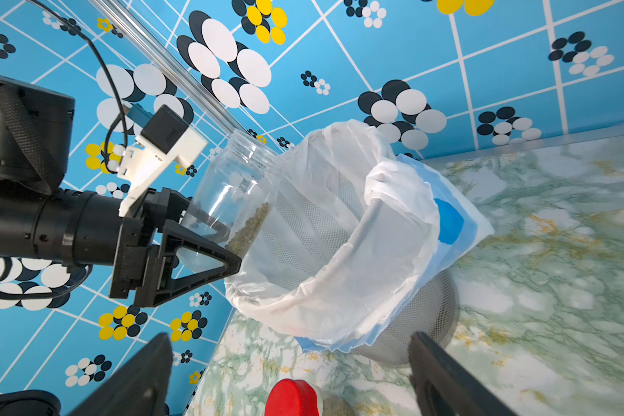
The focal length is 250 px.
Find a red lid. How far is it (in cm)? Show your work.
Position in the image: (290, 410)
Endpoints: (265, 406), (317, 406)
Span in the image = 317 - 265 = 52 px
Actual span ≈ 6.7 cm
Depth = focal length × actual span / span in the image = 250 × 6.7 / 52 = 32.2 cm
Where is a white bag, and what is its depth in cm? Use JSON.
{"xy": [344, 248], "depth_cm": 20.6}
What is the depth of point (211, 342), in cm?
74.6
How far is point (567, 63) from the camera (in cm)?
35.2
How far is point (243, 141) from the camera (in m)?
0.23
